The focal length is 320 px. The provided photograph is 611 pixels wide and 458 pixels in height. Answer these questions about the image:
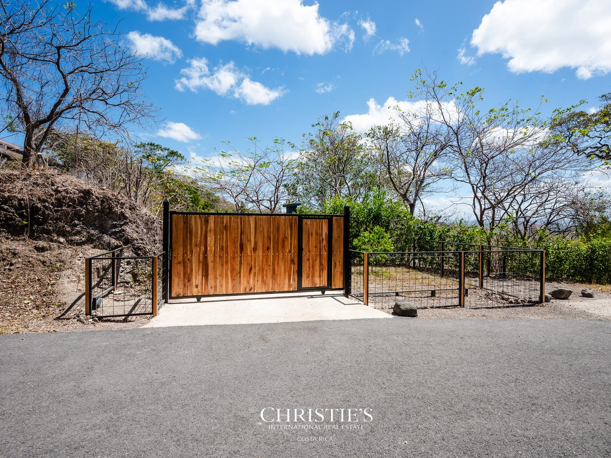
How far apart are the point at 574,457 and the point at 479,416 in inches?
21.8

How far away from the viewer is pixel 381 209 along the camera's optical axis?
411 inches

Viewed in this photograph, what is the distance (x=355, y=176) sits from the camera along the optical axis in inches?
585

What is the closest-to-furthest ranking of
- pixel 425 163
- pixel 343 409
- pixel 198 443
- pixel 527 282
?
pixel 198 443, pixel 343 409, pixel 527 282, pixel 425 163

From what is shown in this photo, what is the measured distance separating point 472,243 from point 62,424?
973cm

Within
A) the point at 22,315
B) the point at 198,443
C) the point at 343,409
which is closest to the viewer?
the point at 198,443

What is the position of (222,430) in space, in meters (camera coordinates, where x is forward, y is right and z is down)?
(2.19, -0.55, 1.36)

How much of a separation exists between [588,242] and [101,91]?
46.5 ft

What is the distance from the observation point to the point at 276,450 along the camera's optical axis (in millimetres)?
2012

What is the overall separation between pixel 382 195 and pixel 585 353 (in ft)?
25.5

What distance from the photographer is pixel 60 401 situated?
259cm

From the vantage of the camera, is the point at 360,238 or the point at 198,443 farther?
the point at 360,238

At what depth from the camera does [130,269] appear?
7130 mm

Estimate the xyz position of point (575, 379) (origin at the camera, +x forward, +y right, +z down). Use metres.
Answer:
(2.94, 2.54, 1.42)

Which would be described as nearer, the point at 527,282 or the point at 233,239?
the point at 233,239

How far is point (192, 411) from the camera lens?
242 centimetres

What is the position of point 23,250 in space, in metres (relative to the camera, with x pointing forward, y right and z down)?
(6.33, -5.37, 0.41)

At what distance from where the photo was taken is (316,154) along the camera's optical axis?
1452 centimetres

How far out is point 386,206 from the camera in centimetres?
1063

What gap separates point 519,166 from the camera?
10522mm

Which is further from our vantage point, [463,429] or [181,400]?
[181,400]

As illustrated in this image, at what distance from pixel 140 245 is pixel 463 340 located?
23.1 ft

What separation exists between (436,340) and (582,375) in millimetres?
1398
